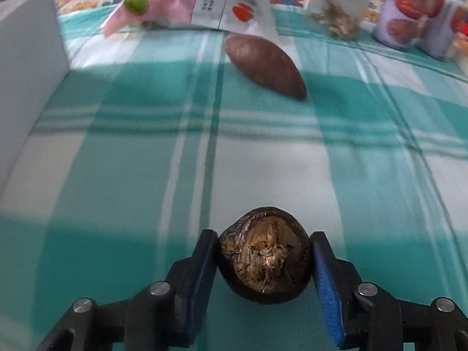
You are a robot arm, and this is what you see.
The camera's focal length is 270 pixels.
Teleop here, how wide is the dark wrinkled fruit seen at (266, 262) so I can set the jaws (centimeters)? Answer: The dark wrinkled fruit seen at (266, 262): about 3.4 cm.
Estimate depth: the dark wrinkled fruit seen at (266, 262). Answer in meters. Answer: Roughly 0.091 m from the viewpoint.
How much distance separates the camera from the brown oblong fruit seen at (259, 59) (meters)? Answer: 0.209 m, roughly.
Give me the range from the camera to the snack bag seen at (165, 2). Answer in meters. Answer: It's 0.250 m away.
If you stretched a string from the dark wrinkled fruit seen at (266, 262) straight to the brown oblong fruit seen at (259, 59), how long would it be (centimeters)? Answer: 17.1 cm or so.
